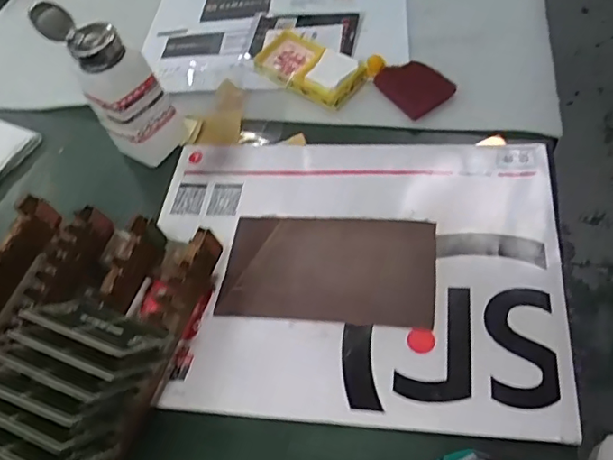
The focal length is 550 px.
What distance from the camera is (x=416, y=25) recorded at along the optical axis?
0.551 metres

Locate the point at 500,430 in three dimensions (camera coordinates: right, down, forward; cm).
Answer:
(12.1, 12.5, 33.6)

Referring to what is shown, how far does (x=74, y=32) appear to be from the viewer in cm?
44.0

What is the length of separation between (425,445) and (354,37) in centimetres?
41.2

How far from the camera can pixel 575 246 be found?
46.82 inches

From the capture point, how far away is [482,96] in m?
0.500

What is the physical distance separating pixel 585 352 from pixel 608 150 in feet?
1.739

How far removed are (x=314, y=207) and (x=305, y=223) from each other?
16 millimetres

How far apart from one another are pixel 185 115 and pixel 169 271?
191 mm

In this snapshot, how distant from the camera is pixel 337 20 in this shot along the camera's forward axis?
58.2cm

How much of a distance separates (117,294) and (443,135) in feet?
0.975

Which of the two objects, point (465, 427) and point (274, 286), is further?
point (274, 286)

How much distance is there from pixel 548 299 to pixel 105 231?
1.122 feet

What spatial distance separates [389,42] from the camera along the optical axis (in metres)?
0.570

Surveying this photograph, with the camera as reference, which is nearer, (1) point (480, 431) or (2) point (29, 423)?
(2) point (29, 423)

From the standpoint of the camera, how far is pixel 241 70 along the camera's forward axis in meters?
0.557

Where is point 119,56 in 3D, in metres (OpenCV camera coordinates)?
(-0.152, -0.141, 0.451)

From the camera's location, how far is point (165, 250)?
44.5 centimetres

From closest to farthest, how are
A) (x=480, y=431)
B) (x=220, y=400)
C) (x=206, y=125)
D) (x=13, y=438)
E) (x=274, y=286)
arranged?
1. (x=13, y=438)
2. (x=480, y=431)
3. (x=220, y=400)
4. (x=274, y=286)
5. (x=206, y=125)

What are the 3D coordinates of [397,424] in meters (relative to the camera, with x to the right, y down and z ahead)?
(0.059, 0.125, 0.351)

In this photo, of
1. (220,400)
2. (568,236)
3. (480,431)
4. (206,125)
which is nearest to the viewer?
(480,431)

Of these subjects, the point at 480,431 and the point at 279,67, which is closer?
the point at 480,431

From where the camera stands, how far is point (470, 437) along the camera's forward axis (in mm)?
338
